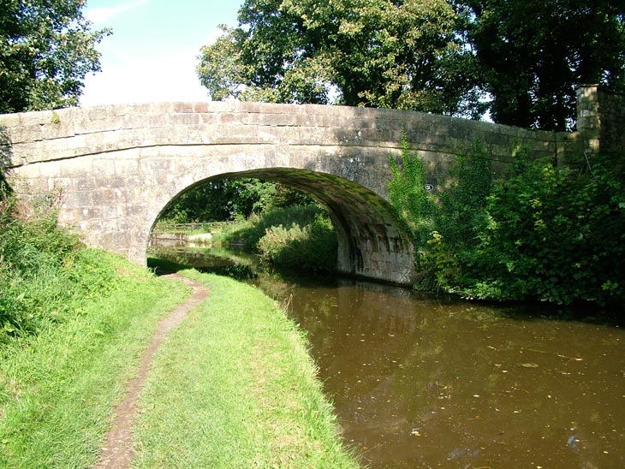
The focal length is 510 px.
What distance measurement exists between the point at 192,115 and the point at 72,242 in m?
2.86

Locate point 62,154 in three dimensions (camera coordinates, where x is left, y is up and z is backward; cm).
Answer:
(408, 131, -827)

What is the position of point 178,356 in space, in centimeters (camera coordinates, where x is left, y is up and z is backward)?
(129, -117, -487)

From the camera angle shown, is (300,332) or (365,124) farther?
(365,124)

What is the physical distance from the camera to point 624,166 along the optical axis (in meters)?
8.47

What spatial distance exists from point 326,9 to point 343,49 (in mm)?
1439

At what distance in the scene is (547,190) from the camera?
343 inches

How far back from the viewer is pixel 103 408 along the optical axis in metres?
3.70

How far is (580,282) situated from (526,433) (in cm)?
491

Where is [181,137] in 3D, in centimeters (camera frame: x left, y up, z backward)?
(224, 167, -867)

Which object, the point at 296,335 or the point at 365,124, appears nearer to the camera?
the point at 296,335

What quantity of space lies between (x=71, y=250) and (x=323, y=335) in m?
4.07

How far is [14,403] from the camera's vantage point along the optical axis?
3676 mm

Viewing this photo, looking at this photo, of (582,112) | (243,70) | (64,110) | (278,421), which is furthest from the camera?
(243,70)

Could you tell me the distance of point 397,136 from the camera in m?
10.2

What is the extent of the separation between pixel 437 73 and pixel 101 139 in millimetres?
10754

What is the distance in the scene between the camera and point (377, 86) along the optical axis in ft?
52.3

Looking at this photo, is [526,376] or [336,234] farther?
[336,234]

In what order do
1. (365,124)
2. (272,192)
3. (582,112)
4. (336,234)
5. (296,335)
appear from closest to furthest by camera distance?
(296,335) → (365,124) → (582,112) → (336,234) → (272,192)

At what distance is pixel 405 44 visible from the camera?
15.2 metres

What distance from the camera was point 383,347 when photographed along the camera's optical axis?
22.7 feet

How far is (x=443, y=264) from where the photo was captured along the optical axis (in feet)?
32.9

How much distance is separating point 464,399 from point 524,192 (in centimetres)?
503
